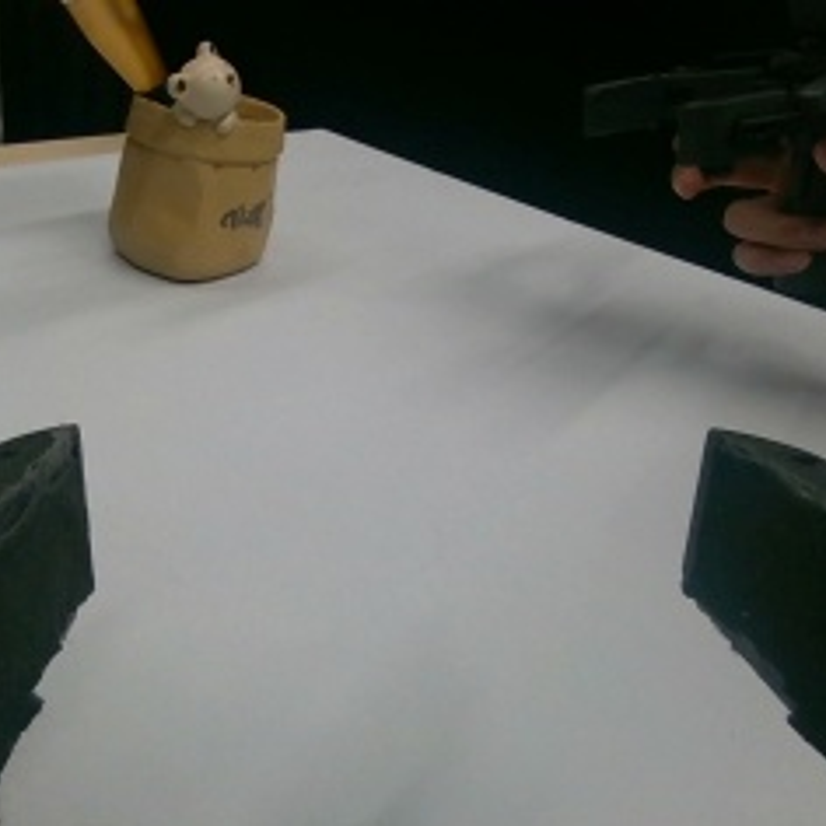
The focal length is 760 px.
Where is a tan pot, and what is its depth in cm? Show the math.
Location: (194, 180)
Opposite edges: (181, 279), (204, 124)
Size in pixels = √((204 - 181)² + (279 - 124)²) = 157 px
Physical size ≈ 7.2 cm
Depth = focal length · physical size / size in pixels = 760 · 7.2 / 157 = 34.9 cm
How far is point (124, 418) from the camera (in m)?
0.272
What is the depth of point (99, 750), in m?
0.168
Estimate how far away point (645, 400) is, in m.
0.368
